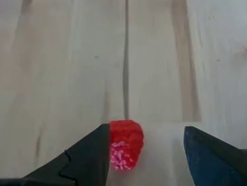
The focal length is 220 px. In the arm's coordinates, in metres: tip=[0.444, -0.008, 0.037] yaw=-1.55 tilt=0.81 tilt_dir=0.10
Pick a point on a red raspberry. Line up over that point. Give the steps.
Red raspberry: at (125, 144)
Going straight down, the gripper lands at: (148, 144)
Offset right in the image: about -0.011 m
Offset up in the image: about -0.004 m
Image right, in the arm's axes = (cos(yaw), sin(yaw)) = (cos(-1.55), sin(-1.55)) = (0.021, -1.000)
Image up, in the arm's axes = (-sin(yaw), cos(yaw)) = (1.000, 0.021)
Move = offset right * image right + offset up * image up = -0.011 * (0.021, -1.000) + (-0.004) * (1.000, 0.021) = (-0.004, 0.011) m
Target = tip + move = (0.444, -0.008) + (-0.004, 0.011) = (0.440, 0.003) m
Length of the move = sqrt((-0.004)^2 + 0.011^2) = 0.012 m
Already lined up (within 0.02 m)? 0.012 < 0.02, so yes
